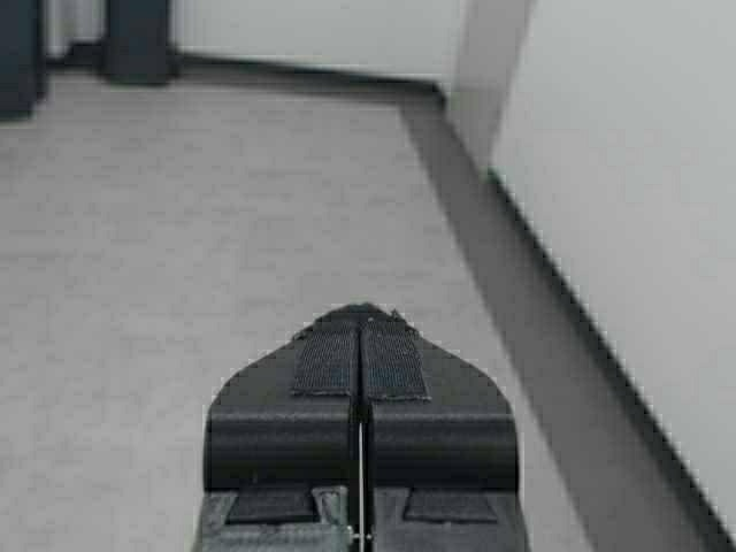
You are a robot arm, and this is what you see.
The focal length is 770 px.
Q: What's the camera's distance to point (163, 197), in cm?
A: approximately 206.2 cm
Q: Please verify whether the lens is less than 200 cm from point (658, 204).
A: yes
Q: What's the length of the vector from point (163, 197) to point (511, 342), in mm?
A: approximately 1006 mm
